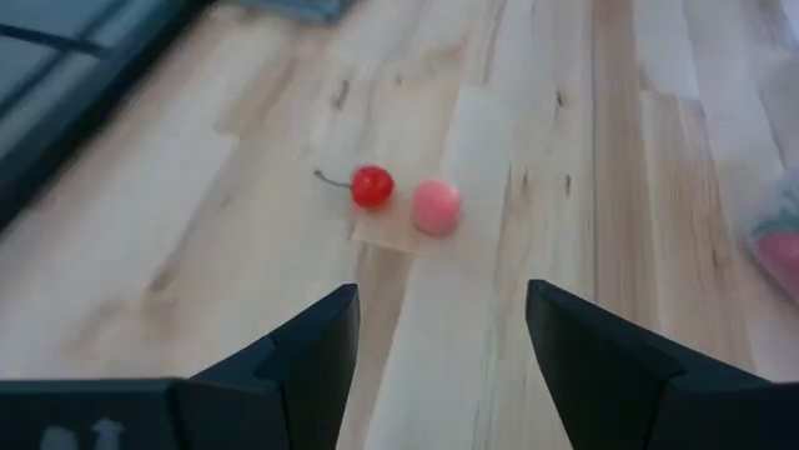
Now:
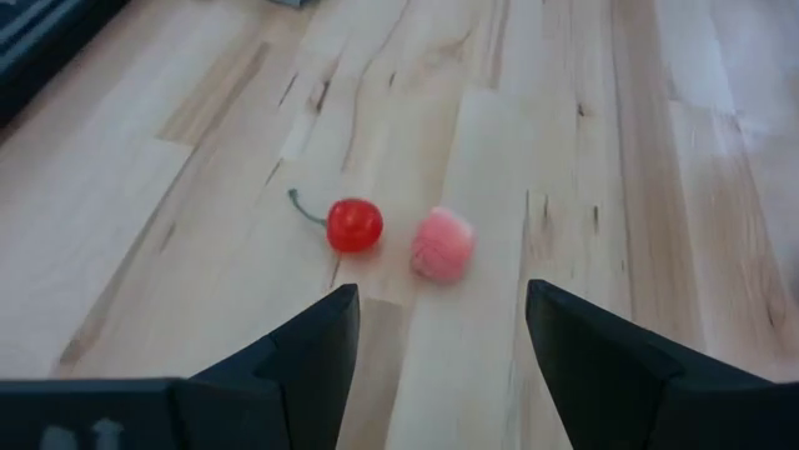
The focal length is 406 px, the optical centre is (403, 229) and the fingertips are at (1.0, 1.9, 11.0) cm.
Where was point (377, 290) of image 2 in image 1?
[386, 239]
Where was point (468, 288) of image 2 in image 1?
[458, 237]
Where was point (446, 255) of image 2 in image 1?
[440, 215]
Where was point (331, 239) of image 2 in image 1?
[353, 196]
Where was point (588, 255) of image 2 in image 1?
[560, 212]
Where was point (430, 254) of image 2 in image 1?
[427, 214]
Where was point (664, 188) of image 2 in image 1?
[630, 161]
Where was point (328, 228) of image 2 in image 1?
[351, 188]
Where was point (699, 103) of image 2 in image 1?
[668, 91]
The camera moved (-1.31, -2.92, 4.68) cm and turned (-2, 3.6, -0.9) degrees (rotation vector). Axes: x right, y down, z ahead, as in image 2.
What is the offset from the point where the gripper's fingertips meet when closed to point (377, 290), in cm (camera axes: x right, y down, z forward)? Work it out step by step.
Same point in image 1: (386, 239)
Lens distortion: small
Without the rotation = (386, 239) rotated by (2, -3.6, 0.9) degrees = (360, 224)
Disparity in y = 224 - 290 = -66 px
Pixels from centre = 224 - 229 = -5 px
Depth = (focal length * move down - pixels from centre * move ahead) / disparity = (406 * (-2.92) - (-5) * 4.68) / (-66) = (-1185.52 - (-23.4)) / (-66) = -1162.12 / (-66) = 17.6 cm
Right of the camera = (x - centre x) * depth / focal length = (377 - 403) * 17.6 / 406 = -1.1 cm
Down from the camera = (y - centre y) * depth / focal length = (290 - 229) * 17.6 / 406 = 2.6 cm
From the fingertips = (right, down, depth) - fingertips = (-1.1, 2.6, 17.6) - (1.0, 1.9, 11.0) = (-2.1, 0.7, 6.6) cm
Between the fingers? no
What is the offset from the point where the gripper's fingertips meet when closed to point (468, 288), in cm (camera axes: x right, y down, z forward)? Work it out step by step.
Same point in image 1: (458, 237)
Lens distortion: small
Without the rotation = (458, 237) rotated by (2, -3.6, 0.9) degrees = (432, 223)
Disparity in y = 223 - 288 = -65 px
Pixels from centre = 223 - 229 = -6 px
Depth = (focal length * move down - pixels from centre * move ahead) / disparity = (406 * (-2.92) - (-6) * 4.68) / (-65) = (-1185.52 - (-28.08)) / (-65) = -1157.44 / (-65) = 17.8 cm
Right of the camera = (x - centre x) * depth / focal length = (468 - 403) * 17.8 / 406 = 2.8 cm
Down from the camera = (y - centre y) * depth / focal length = (288 - 229) * 17.8 / 406 = 2.6 cm
From the fingertips = (right, down, depth) - fingertips = (2.8, 2.6, 17.8) - (1.0, 1.9, 11.0) = (1.8, 0.7, 6.8) cm
Between the fingers? no
